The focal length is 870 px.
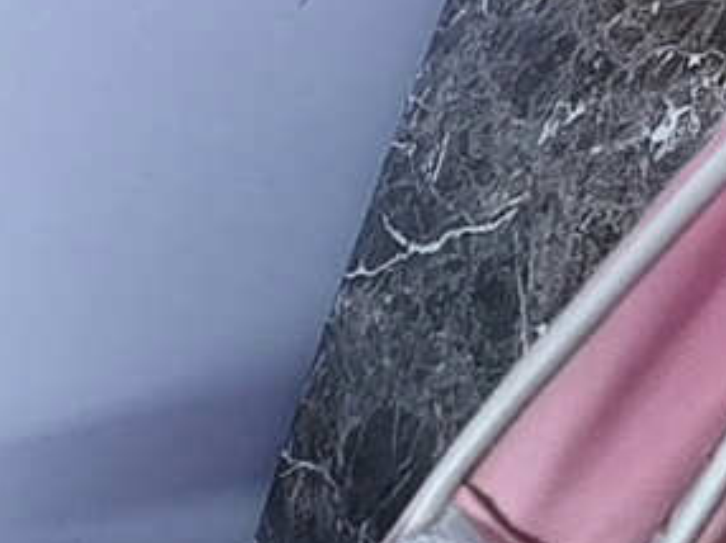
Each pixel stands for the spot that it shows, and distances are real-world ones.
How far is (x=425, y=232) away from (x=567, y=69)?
0.163m

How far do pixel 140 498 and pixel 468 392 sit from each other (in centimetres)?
40.5

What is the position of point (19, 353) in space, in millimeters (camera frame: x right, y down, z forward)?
(-296, 65, 707)

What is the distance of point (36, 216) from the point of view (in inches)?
27.82

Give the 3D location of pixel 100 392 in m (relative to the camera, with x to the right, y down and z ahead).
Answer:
(-0.229, 0.101, 0.728)

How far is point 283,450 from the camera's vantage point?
73.8 cm

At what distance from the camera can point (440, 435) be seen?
46.8 cm

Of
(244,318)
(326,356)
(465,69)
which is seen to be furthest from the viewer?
(244,318)

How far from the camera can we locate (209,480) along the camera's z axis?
756 millimetres

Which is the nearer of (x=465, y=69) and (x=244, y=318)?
(x=465, y=69)

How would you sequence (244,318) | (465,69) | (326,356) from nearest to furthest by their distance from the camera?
(465,69)
(326,356)
(244,318)

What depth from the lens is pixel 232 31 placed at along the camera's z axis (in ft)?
2.449

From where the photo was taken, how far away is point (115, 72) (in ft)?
2.359

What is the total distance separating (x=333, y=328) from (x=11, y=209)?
294mm

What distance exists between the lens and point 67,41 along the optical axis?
2.316 feet

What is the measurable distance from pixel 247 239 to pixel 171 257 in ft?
0.224

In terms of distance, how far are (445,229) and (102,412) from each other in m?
0.356

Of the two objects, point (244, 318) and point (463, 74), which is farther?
point (244, 318)

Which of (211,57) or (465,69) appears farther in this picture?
(211,57)

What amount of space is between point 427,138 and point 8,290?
1.217 ft

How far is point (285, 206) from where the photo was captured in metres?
0.766

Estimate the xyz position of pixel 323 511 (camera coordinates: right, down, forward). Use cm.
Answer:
(-2.9, 16.8, 59.7)

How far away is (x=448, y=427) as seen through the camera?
463 millimetres
